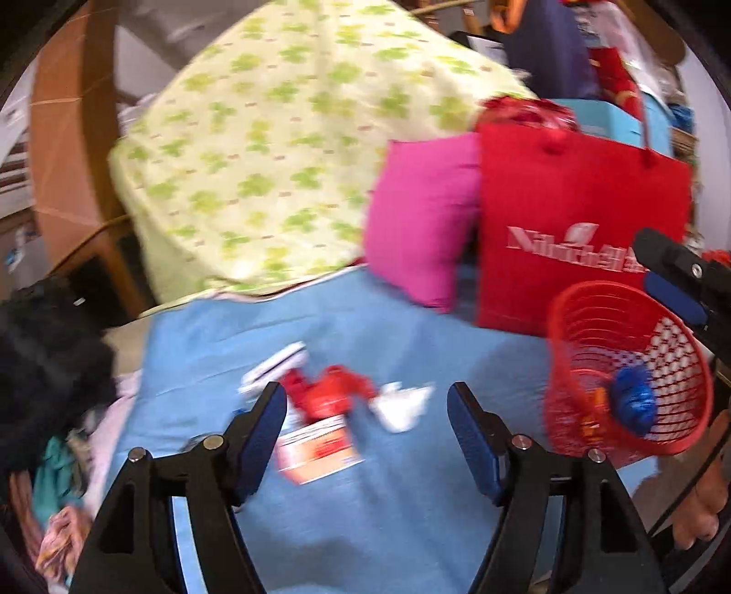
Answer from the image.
The camera sees the point at column 600, row 347 at a depth of 0.310 m.
The straight-line distance between the point at column 573, row 299 and the point at column 387, row 222 is 0.426 m.
The camera sees the point at column 545, row 201 at a depth of 0.275 m.
From the viewpoint of this photo, the point at column 386, row 540 is 0.214 m away.
The depth gap between the point at column 573, row 299 and the farther point at column 387, row 222 is 0.328 m.
The estimated depth of the point at column 562, row 158 from the camera is 0.226 m.
From where the picture was taken, the point at column 426, row 374 is about 0.404 m away.
